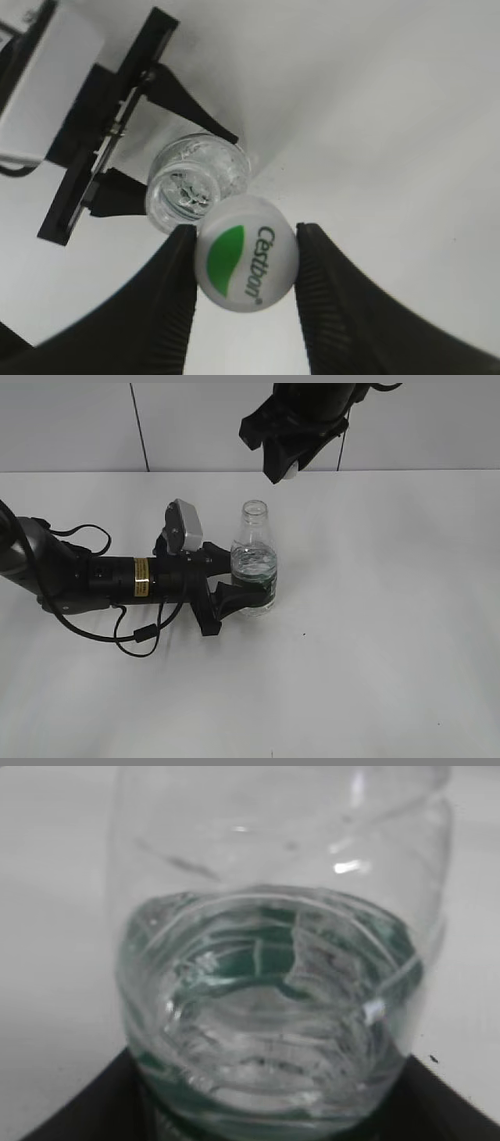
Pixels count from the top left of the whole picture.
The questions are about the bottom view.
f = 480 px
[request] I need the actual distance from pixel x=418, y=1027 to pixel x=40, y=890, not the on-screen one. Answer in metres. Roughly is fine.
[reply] 0.21 metres.
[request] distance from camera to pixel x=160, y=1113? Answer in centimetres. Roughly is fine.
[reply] 9 centimetres.
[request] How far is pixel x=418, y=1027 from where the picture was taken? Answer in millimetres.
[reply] 187 millimetres.
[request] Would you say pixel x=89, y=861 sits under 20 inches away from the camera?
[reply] Yes.
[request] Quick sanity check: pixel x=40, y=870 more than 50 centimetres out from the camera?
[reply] No.
